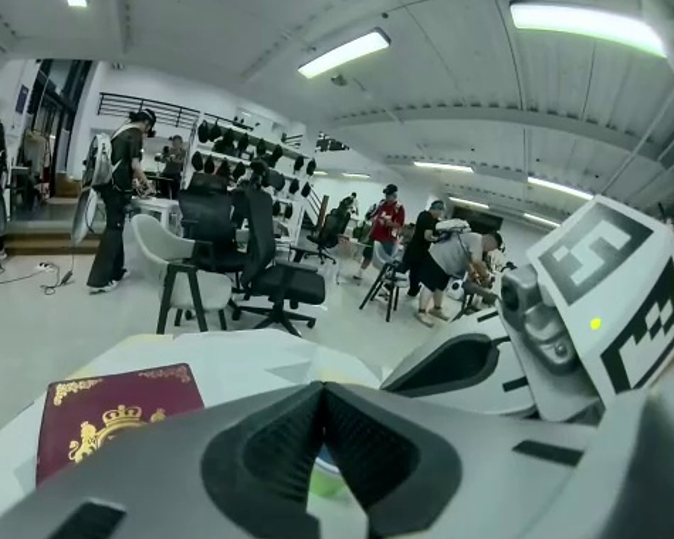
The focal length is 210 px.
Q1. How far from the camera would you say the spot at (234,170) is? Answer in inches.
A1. 103.1 in

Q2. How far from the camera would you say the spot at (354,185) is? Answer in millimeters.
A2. 4771 mm

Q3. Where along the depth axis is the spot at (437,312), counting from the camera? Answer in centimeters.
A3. 280.7 cm

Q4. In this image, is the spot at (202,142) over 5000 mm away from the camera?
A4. no

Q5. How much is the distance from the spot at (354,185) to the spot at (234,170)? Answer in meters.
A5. 2.858 m

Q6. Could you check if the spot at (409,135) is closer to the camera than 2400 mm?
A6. no

